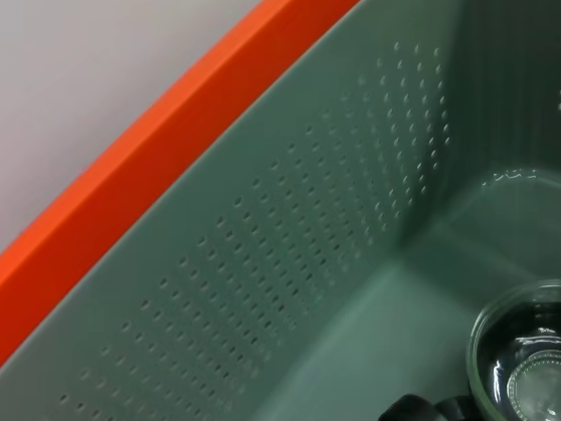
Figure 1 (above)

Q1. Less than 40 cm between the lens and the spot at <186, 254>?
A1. yes

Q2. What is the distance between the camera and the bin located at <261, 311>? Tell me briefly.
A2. Approximately 27.2 cm.

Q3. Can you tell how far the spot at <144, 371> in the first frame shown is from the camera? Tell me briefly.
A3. Roughly 23.2 cm.

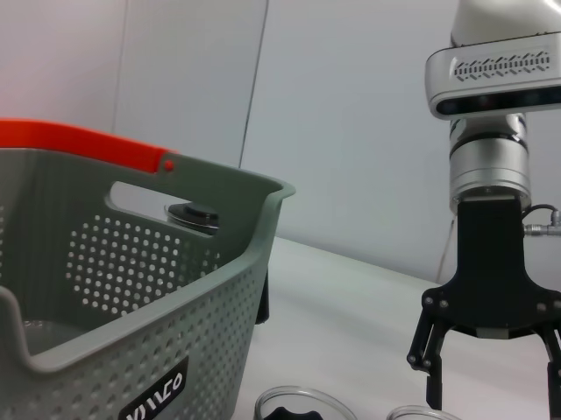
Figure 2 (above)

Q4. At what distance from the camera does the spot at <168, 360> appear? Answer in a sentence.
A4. Its depth is about 26.3 cm.

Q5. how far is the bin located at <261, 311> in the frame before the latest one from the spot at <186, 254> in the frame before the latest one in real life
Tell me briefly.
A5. 6.7 cm or so.

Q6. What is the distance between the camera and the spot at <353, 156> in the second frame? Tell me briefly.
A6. Estimated at 91.1 cm.

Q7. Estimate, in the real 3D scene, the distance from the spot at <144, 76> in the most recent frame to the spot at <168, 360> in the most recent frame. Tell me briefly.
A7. Around 78.2 cm.

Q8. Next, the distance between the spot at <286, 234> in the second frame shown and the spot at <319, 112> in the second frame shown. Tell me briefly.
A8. ~22.8 cm

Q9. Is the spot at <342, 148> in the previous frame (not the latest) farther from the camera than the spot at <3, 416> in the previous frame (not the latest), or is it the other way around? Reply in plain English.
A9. Looks like the spot at <342, 148> in the previous frame (not the latest).

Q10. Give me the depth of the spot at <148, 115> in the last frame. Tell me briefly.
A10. 97.2 cm or so.

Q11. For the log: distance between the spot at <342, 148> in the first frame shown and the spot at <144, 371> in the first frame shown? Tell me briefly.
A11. Just about 11.9 cm.

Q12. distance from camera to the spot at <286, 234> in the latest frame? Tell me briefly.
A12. Approximately 97.4 cm.

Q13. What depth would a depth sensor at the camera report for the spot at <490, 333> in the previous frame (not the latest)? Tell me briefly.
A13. Close to 28.4 cm.

